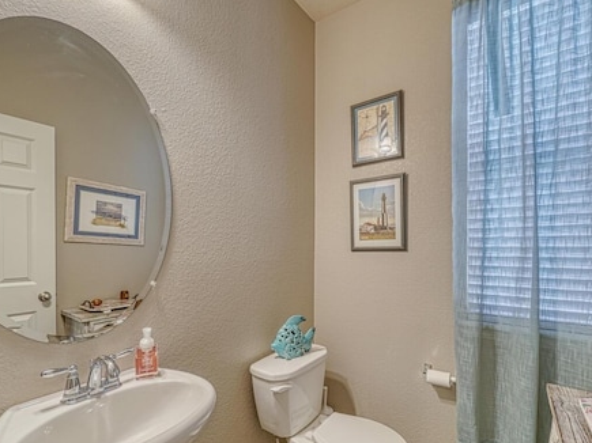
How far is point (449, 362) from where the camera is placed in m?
1.46

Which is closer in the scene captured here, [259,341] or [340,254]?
[259,341]

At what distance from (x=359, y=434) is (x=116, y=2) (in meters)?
1.91

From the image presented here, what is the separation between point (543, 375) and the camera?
1237 millimetres

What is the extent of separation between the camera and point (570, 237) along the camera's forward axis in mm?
1214

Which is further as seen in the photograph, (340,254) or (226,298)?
(340,254)

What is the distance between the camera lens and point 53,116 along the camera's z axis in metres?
0.99

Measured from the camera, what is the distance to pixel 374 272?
1.73 meters

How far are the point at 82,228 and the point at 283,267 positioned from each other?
976mm

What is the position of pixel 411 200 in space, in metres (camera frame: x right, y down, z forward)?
(0.61, -0.10, 1.65)

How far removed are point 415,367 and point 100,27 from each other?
193cm

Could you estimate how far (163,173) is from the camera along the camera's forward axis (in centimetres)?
121

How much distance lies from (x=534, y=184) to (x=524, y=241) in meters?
0.24

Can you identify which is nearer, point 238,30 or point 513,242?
point 513,242

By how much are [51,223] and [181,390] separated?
666 millimetres

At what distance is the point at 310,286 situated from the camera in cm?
193

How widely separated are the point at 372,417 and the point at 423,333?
0.60m

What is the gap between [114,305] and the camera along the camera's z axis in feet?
3.43

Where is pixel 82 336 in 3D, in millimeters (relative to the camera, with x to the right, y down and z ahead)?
(-668, 366, 956)

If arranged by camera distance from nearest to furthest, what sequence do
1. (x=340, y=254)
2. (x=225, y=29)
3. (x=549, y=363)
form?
(x=549, y=363), (x=225, y=29), (x=340, y=254)

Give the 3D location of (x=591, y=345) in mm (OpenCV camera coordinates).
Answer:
(1117, 476, 1135)

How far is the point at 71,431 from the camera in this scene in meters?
0.82

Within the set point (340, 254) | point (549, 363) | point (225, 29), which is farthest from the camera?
point (340, 254)
